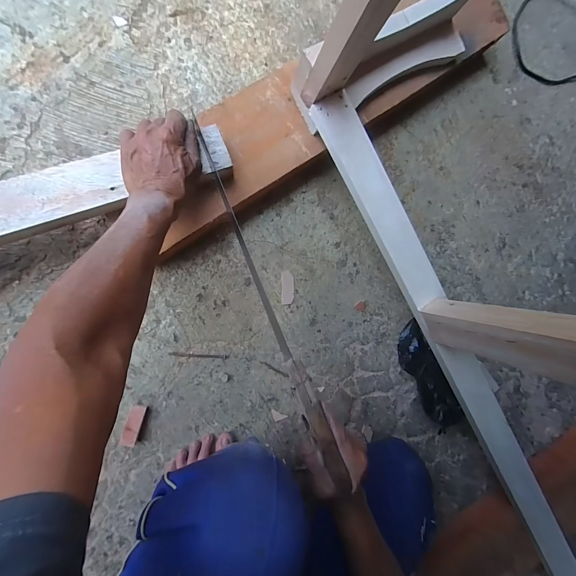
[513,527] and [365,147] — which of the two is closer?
[365,147]

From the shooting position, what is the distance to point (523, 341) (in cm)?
33.6

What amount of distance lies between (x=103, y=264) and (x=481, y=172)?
2.432 ft

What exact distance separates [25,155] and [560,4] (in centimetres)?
113.9

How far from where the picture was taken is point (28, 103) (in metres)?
0.455

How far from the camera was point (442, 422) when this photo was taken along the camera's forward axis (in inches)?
22.07

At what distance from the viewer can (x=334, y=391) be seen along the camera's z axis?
58.4cm

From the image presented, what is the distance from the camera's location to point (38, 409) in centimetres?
18.7

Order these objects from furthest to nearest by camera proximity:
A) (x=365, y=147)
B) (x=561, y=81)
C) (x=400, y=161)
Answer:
(x=561, y=81)
(x=400, y=161)
(x=365, y=147)

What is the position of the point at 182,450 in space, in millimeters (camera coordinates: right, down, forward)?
(-191, 293, 521)

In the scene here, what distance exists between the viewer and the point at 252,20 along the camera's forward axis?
20.78 inches

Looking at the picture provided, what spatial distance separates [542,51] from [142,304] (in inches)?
38.83

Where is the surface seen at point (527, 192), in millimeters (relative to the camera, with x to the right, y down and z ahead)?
(556, -222, 671)

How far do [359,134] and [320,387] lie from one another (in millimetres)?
462

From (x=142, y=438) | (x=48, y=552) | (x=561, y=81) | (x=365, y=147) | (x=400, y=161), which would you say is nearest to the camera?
(x=48, y=552)

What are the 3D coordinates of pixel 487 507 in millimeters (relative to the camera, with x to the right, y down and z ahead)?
(449, 496, 651)

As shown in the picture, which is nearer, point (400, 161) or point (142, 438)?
point (142, 438)

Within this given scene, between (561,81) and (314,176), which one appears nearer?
(314,176)

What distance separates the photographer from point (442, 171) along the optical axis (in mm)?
621

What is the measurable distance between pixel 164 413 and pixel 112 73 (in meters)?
0.589

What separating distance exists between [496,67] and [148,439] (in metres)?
1.049

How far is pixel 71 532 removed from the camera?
157 mm

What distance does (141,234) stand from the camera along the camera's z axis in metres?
0.316
